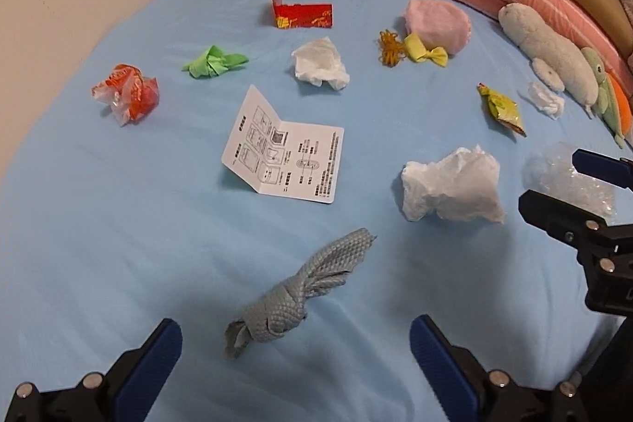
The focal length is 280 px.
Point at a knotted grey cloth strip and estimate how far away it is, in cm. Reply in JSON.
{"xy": [294, 297], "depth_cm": 20.7}
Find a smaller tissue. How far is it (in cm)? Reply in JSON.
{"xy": [319, 63], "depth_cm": 27.6}
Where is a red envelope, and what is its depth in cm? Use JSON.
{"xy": [301, 13], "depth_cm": 35.0}
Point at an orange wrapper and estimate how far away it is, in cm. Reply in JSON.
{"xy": [127, 96], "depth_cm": 26.0}
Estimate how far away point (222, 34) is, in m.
0.34
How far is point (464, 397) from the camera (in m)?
0.07
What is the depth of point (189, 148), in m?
0.28
